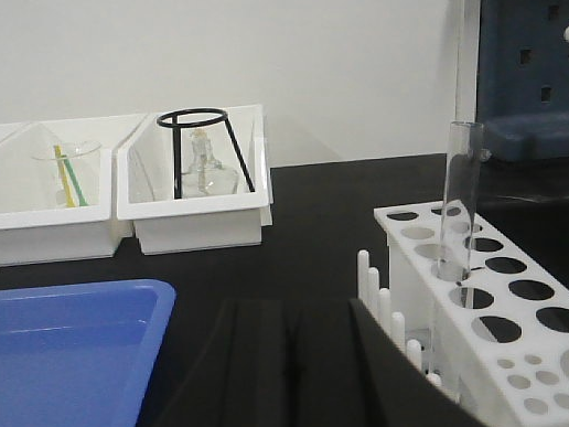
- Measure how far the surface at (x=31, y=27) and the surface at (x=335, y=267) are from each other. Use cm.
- 55.5 cm
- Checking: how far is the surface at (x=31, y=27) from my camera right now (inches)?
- 30.0 in
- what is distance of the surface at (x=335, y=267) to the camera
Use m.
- 0.537 m
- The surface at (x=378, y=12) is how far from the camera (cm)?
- 76.3 cm
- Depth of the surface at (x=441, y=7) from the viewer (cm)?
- 76.2 cm
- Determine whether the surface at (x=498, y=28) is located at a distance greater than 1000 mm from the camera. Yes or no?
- no
